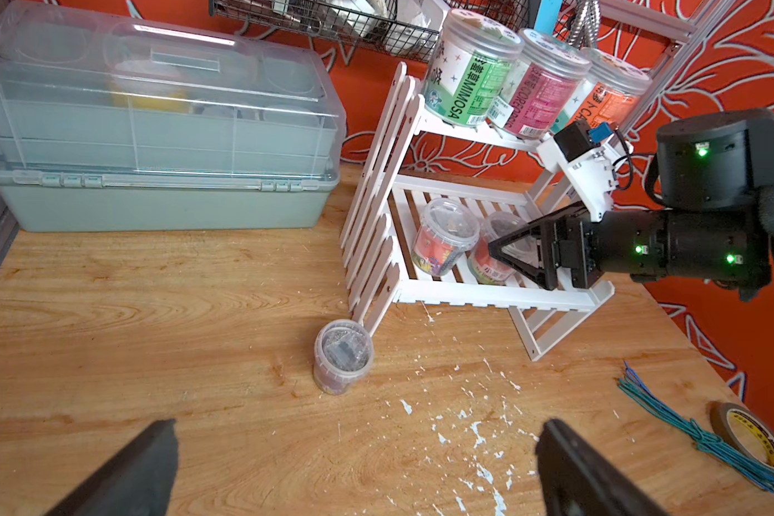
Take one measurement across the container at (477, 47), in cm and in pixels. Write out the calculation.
Real size ≈ 7.5 cm
Edges: (433, 52), (501, 86)
Size in pixels = √((501 - 433)² + (86 - 52)²) = 76 px
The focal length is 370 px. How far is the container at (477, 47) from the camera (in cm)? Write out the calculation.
Depth = focal length · real size / size in pixels = 370 · 7.5 / 76 = 36.5 cm
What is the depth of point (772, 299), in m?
0.661
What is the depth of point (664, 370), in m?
0.630
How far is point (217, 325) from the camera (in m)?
0.475
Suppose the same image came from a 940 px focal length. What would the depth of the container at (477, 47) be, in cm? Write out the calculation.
Depth = focal length · real size / size in pixels = 940 · 7.5 / 76 = 92.8 cm
